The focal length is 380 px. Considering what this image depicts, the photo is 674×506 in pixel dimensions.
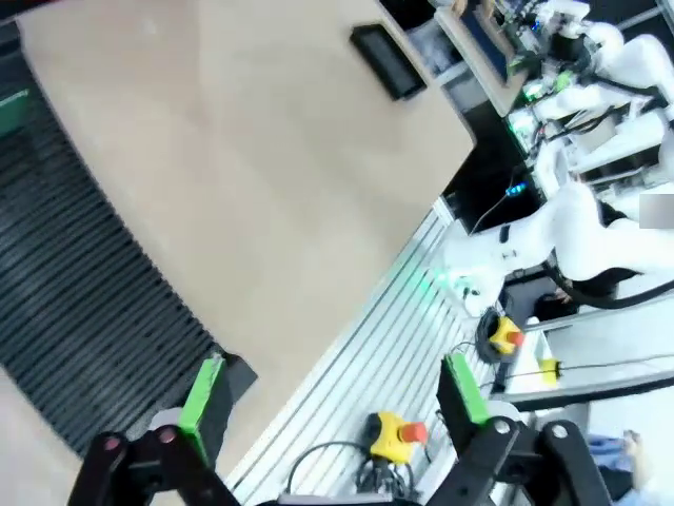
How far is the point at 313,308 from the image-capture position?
47.0cm

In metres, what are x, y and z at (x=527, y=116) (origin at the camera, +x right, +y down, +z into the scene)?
(0.962, -0.719, 1.672)

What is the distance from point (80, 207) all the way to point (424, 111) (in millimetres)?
729

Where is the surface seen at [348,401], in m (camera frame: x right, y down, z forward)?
(0.021, 0.255, 0.653)

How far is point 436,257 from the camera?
3.005 ft

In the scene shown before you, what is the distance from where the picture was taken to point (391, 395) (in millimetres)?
723

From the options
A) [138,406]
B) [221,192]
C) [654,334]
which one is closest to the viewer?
[138,406]

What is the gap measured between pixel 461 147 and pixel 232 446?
0.820 metres

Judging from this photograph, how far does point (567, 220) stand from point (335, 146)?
1.668 feet

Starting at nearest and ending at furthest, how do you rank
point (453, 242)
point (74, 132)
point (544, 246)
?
1. point (74, 132)
2. point (544, 246)
3. point (453, 242)

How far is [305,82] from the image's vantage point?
568 mm

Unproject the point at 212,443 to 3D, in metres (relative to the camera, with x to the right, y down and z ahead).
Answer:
(-0.041, 0.061, 0.111)

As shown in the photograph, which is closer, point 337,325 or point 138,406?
point 138,406

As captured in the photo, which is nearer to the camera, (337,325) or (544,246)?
(337,325)

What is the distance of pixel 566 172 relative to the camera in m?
2.113

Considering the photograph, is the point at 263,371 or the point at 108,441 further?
the point at 263,371

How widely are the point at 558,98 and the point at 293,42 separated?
155.3 centimetres

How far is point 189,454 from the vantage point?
0.291ft

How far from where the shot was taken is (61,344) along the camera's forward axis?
0.254m

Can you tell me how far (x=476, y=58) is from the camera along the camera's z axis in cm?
158.9

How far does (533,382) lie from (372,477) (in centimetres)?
74.0

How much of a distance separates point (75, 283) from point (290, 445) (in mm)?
418

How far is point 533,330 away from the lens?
1127 millimetres
